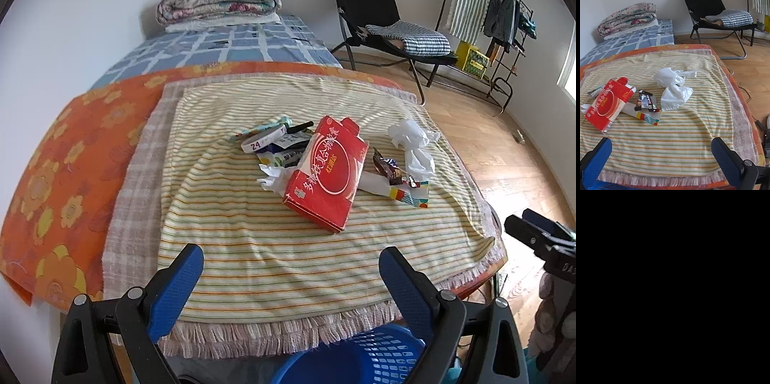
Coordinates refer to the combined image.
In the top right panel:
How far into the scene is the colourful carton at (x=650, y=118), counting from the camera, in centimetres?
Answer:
I'd say 26.0 centimetres.
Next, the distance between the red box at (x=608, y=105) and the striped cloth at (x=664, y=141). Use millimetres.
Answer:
roughly 170 millimetres
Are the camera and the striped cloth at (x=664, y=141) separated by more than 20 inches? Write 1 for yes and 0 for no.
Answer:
0
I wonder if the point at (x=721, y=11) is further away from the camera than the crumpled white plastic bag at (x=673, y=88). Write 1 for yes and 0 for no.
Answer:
1
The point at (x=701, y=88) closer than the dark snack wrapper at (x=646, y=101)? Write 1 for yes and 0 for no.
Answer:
0
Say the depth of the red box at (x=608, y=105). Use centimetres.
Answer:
It's roughly 26.8 centimetres from the lens.
